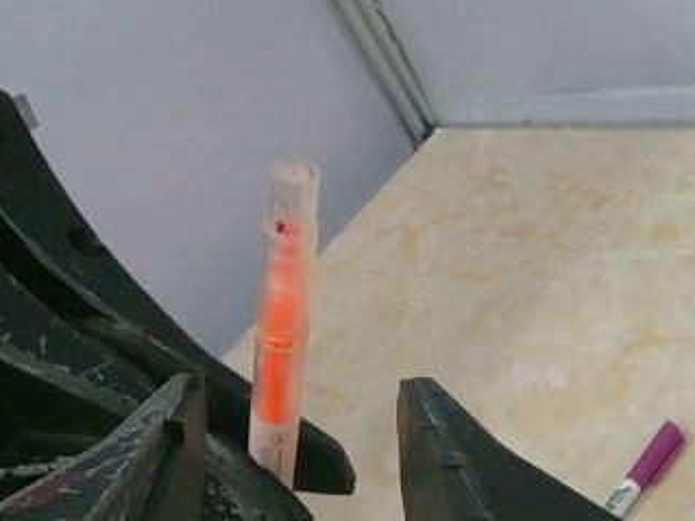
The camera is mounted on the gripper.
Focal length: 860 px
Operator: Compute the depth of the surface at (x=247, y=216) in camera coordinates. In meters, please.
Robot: 0.856 meters
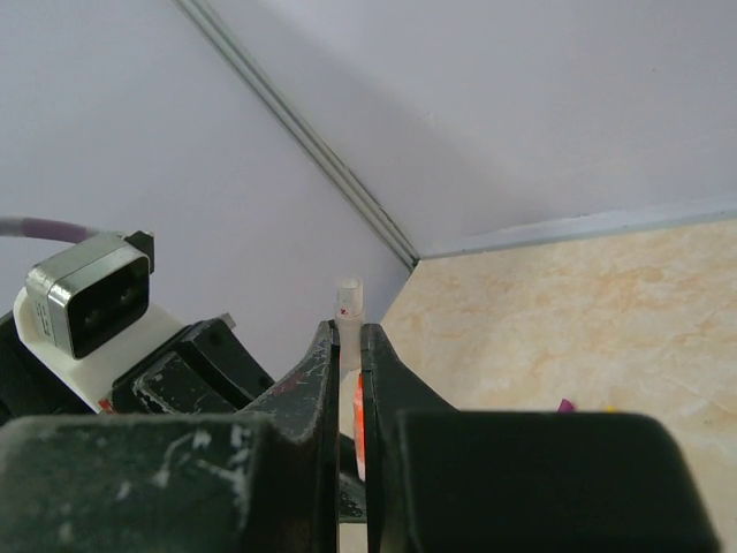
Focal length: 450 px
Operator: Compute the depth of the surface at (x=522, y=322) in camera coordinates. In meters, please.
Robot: 0.621 meters
